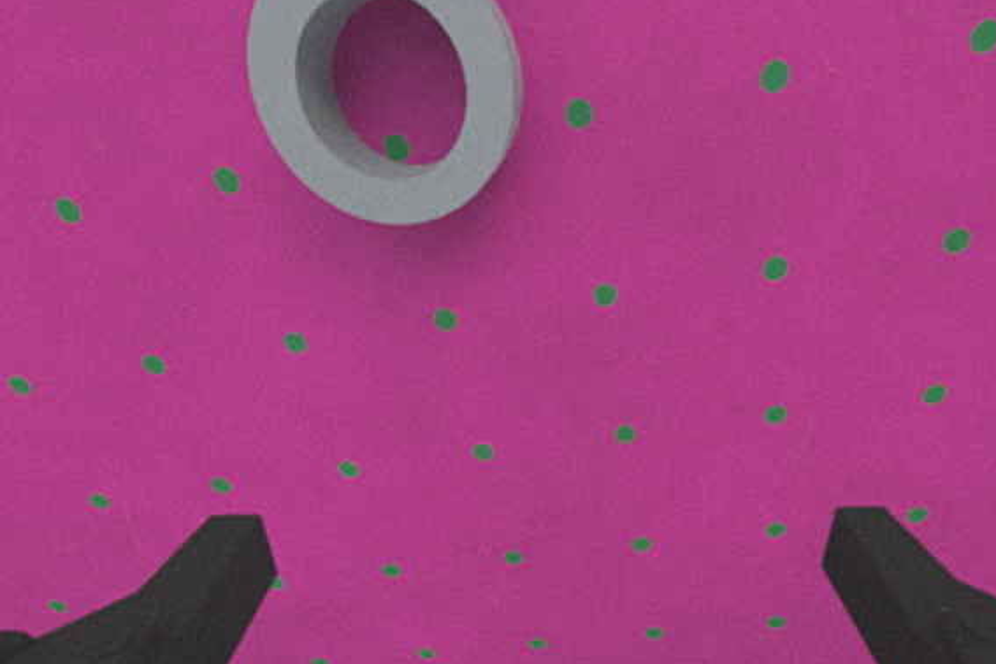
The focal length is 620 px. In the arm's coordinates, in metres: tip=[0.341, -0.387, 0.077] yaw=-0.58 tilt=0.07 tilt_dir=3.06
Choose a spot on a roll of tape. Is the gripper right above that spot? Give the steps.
Roll of tape: at (329, 141)
Spot straight below the gripper: (566, 343)
Gap right in the picture ≈ -0.047 m
Gap up in the picture ≈ 0.050 m
Picture right, in the arm's axes = (cos(yaw), sin(yaw)) = (cos(-0.58), sin(-0.58)) = (0.836, -0.548)
Picture up, in the arm's axes = (-sin(yaw), cos(yaw)) = (0.548, 0.836)
Move = gap right × picture right + gap up × picture up = -0.047 × (0.836, -0.548) + 0.050 × (0.548, 0.836) = (-0.012, 0.068) m
Goal = tip + move = (0.341, -0.387) + (-0.012, 0.068) = (0.329, -0.319) m
Length of the move = √((-0.012)² + 0.068²) = 0.069 m
Lined up (within 0.02 m)? 0.069 ≥ 0.02, so no
